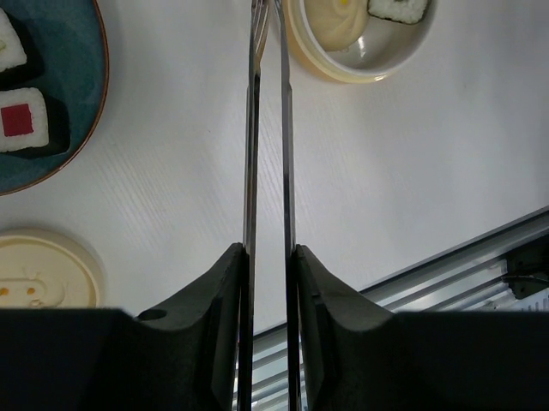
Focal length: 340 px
### As seen from the wrist camera, should the dark plate seen at (x=67, y=30) be pushed left or right so that it lines up with the gripper?
right

### Which sideways direction, as seen in the image, moves the gripper away from the lid seen at (x=48, y=271)?
right

### Which way does the dark plate seen at (x=67, y=30) have to go in the picture to reach the lid seen at (x=48, y=271)? Up or down?
down

